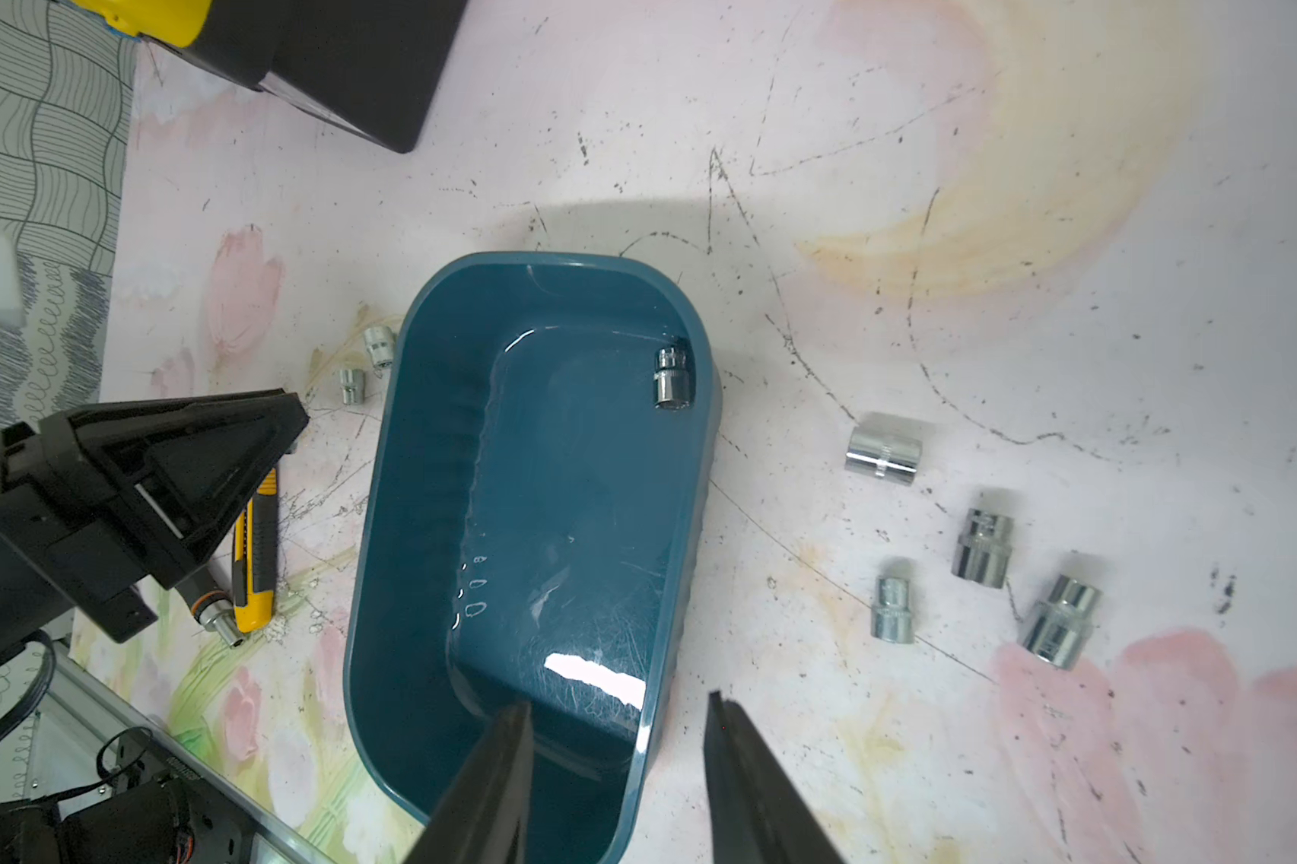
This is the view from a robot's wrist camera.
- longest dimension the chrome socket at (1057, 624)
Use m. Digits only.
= 0.029
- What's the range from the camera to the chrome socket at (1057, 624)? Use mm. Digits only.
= 180
